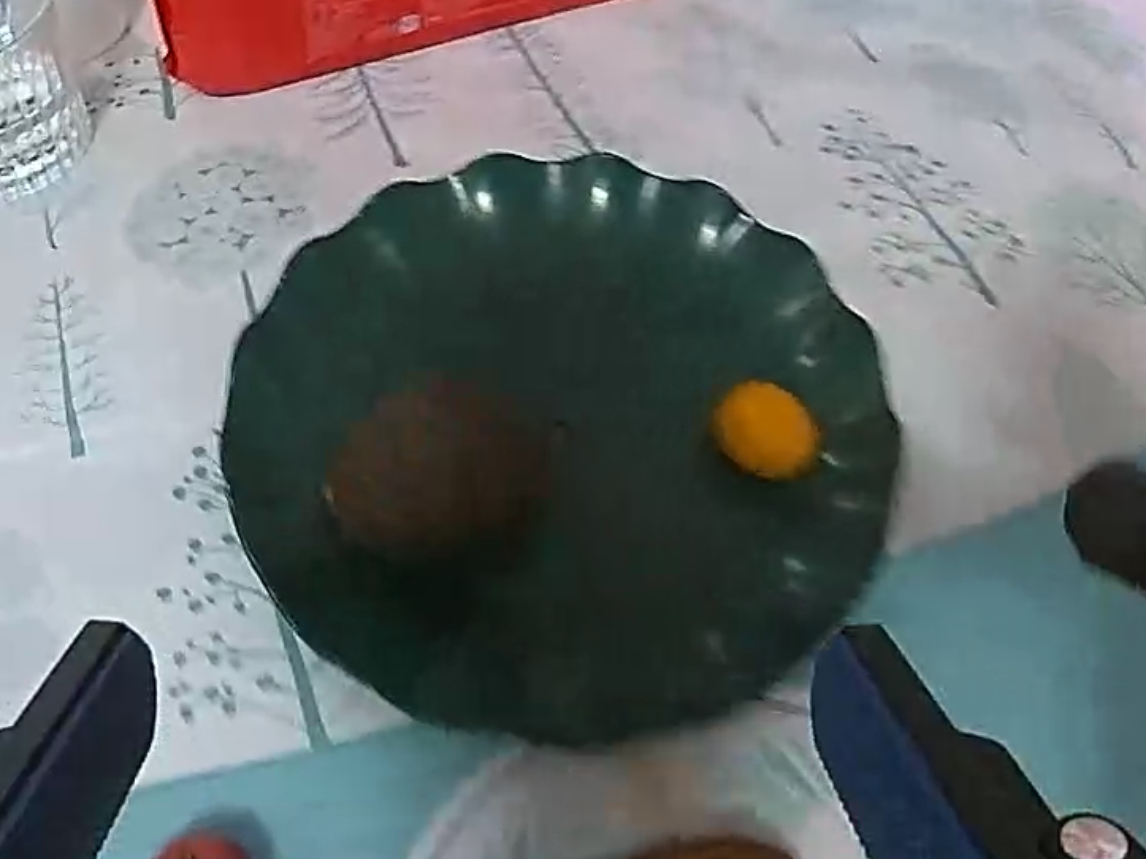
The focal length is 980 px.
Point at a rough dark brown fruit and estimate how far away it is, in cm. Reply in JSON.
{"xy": [427, 476], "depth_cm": 28.9}
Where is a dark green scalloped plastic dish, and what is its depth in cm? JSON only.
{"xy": [558, 259], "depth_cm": 39.9}
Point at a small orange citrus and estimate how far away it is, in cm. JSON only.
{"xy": [764, 428], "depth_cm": 32.9}
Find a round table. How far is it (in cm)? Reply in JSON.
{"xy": [1034, 195], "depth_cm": 43.3}
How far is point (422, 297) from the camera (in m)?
0.388
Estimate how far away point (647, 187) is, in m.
0.401
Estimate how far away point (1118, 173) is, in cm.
44.5
